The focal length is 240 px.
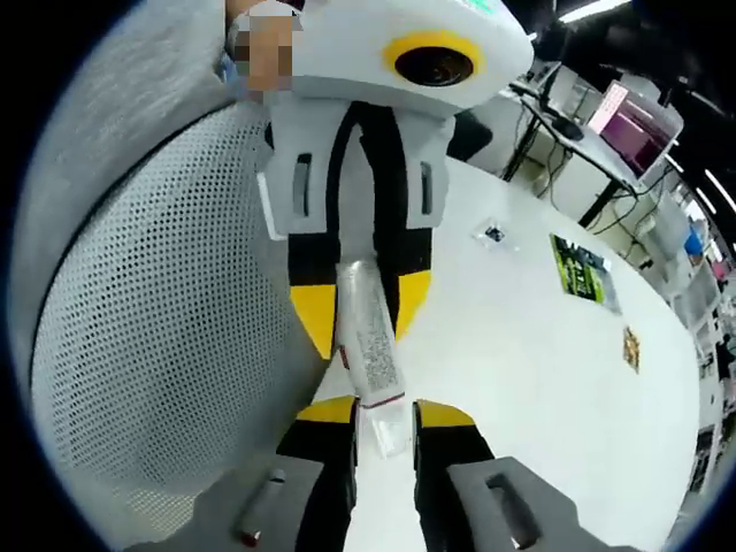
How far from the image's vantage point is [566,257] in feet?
0.930

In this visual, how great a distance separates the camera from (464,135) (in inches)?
41.82

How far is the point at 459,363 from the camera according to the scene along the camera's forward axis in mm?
191

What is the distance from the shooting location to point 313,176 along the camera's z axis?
0.087 m

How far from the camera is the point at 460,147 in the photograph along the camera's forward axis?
112.2 centimetres

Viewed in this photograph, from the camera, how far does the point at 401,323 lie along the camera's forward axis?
0.135 metres

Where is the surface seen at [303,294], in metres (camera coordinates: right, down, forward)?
(-0.035, 0.003, 0.102)

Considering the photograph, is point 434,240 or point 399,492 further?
point 434,240

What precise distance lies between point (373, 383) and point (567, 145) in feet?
1.611

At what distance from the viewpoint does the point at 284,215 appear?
0.291ft

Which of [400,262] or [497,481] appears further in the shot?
[400,262]

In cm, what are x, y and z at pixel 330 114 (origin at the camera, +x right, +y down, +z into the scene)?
(-2.1, -6.9, 7.7)

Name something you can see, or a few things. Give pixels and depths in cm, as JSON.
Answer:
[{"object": "tube", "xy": [370, 334], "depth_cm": 12.3}]

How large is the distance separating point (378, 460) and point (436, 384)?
75mm

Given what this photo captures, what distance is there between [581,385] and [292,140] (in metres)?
0.326

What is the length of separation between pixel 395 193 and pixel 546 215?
1.172ft

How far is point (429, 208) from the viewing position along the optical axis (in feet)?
0.380

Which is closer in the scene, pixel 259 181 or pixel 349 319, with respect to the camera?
pixel 259 181
